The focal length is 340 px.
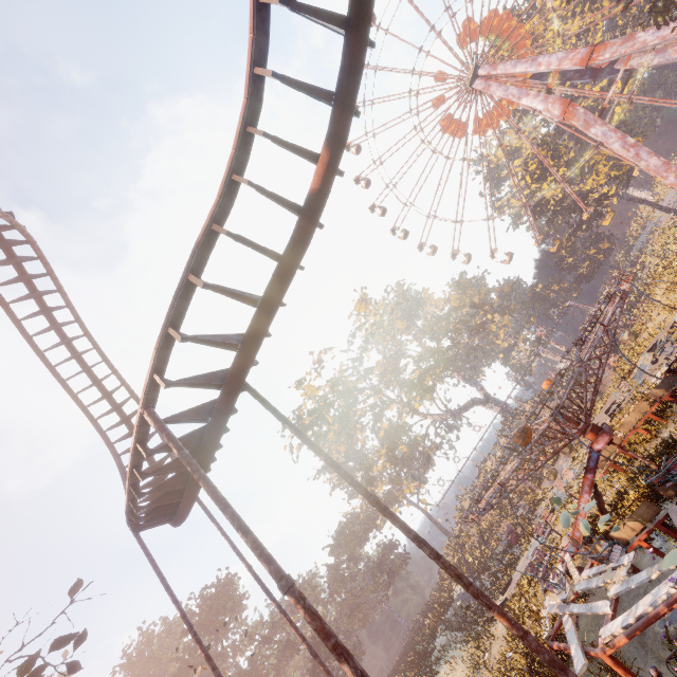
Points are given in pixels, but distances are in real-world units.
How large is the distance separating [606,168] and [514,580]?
1942 inches

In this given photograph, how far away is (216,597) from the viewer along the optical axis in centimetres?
5109

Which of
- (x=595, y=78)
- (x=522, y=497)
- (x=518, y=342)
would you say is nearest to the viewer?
(x=522, y=497)

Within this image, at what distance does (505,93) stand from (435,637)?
54174 mm

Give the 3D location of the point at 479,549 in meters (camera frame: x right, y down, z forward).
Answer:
(15.01, 22.42, 35.97)

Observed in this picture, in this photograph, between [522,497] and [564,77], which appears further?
[564,77]

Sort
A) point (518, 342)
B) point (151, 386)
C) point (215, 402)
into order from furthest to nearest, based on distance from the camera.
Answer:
point (518, 342)
point (215, 402)
point (151, 386)

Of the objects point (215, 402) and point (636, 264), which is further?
point (636, 264)

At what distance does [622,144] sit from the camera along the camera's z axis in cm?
3209

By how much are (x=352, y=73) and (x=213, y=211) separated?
2917 millimetres

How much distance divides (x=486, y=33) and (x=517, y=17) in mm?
29032

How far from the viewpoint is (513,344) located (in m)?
68.6

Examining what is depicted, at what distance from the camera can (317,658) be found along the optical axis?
9633 millimetres

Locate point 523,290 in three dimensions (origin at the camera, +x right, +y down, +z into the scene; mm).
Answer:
(41410, -10797, 75938)

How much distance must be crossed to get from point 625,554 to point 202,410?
10665 millimetres

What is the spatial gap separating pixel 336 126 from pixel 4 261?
16.9m

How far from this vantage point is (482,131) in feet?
142

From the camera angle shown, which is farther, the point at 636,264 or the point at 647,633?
the point at 636,264

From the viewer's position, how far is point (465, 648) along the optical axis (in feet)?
57.6

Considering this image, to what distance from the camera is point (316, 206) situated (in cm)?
572

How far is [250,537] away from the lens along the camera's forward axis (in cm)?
470

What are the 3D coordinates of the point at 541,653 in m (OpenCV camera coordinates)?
(2.70, 4.19, 4.51)

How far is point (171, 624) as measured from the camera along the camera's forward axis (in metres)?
61.6
